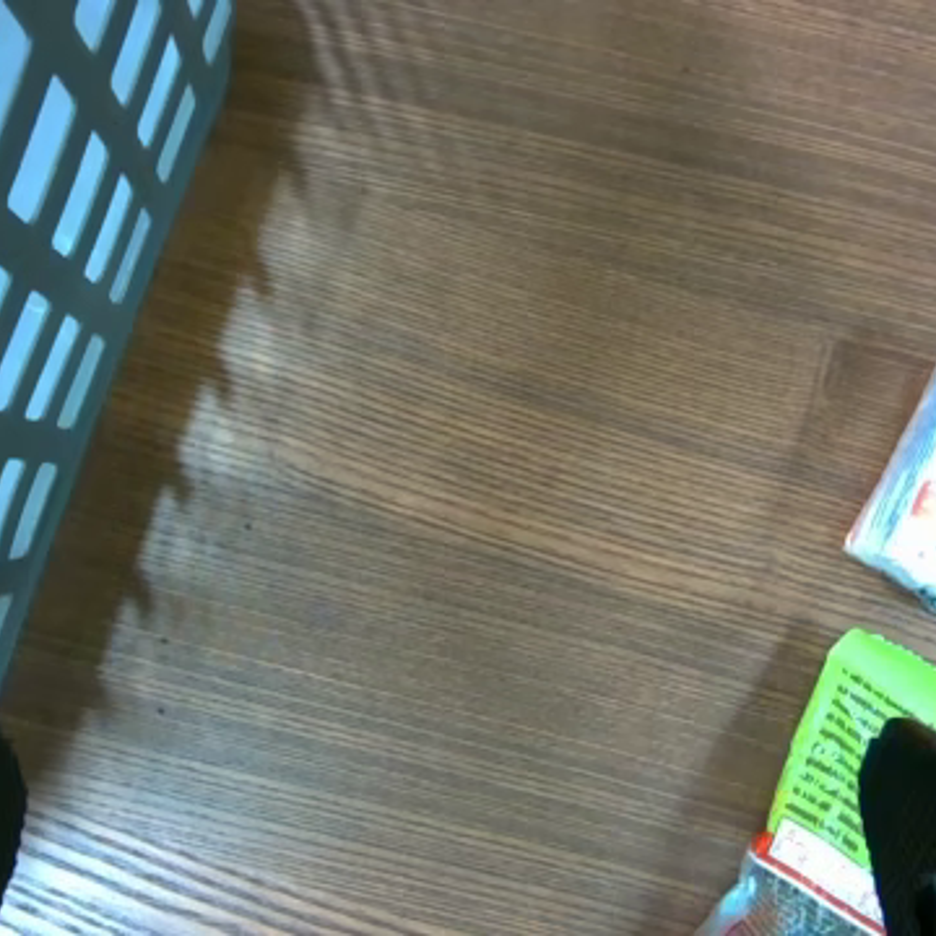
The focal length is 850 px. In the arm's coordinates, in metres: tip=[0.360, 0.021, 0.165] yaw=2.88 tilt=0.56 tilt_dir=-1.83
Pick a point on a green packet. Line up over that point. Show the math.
Green packet: pixel (880, 685)
Where the gripper would land: (441, 631)
Offset right in the image ~ 0.132 m
Offset up in the image ~ -0.013 m
Image right, in the arm's axes = (cos(yaw), sin(yaw)) = (cos(2.88), sin(2.88)) = (-0.966, 0.259)
Image up, in the arm's axes = (-sin(yaw), cos(yaw)) = (-0.259, -0.966)
Move = offset right * image right + offset up * image up = 0.132 * (-0.966, 0.259) + (-0.013) * (-0.259, -0.966) = (-0.124, 0.047) m
New position = tip + move = (0.360, 0.021) + (-0.124, 0.047) = (0.236, 0.068) m
Length of the move = sqrt((-0.124)**2 + 0.047**2) = 0.133 m
Already lined up (within 0.02 m)? 0.133 >= 0.02, so no
